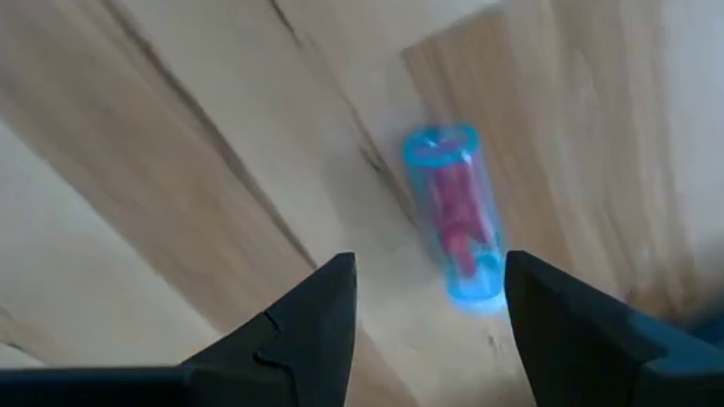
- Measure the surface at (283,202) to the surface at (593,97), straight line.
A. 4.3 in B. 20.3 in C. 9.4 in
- A.
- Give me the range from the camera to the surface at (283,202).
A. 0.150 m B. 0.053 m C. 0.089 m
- A.
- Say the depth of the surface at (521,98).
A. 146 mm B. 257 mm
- A.
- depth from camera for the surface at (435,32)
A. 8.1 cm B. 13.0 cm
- B.
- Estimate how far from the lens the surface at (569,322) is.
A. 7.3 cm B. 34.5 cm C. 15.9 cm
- A.
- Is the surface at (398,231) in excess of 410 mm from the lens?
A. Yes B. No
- B.
